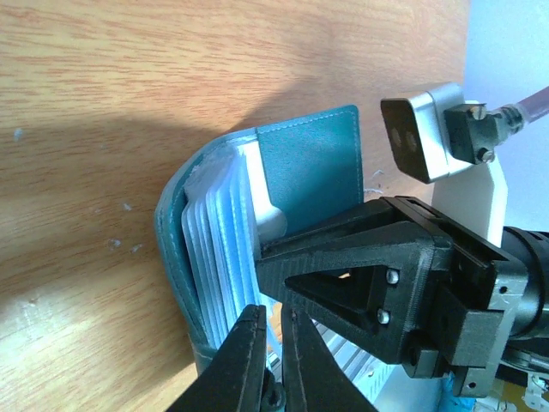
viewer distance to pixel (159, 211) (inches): 4.8
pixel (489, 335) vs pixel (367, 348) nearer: pixel (489, 335)
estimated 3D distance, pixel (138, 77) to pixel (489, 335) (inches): 6.5
